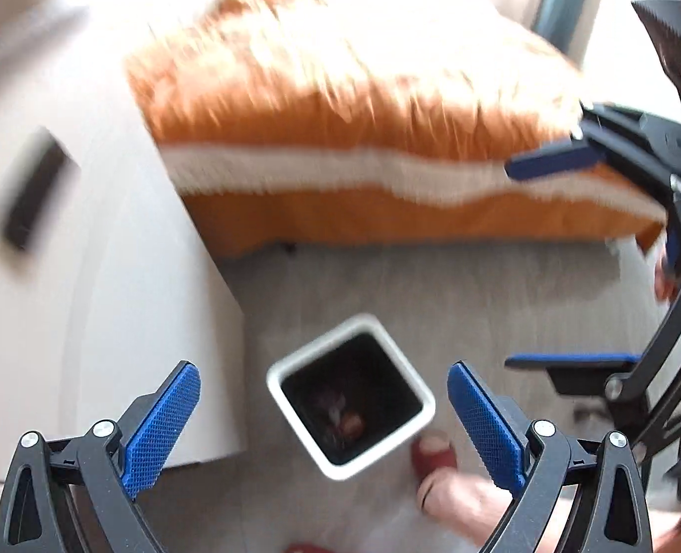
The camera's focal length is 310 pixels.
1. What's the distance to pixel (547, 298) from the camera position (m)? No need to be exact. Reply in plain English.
Close to 0.88 metres.
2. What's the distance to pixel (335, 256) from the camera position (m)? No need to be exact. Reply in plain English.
Close to 0.91 metres.
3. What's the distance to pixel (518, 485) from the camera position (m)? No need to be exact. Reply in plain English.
Close to 0.05 metres.
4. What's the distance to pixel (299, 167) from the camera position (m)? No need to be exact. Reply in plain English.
Close to 0.50 metres.
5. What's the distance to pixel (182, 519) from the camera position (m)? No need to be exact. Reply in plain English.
Close to 0.51 metres.
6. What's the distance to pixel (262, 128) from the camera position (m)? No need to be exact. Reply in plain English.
Close to 0.45 metres.
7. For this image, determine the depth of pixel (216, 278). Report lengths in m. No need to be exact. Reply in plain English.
Estimated at 0.51 metres.
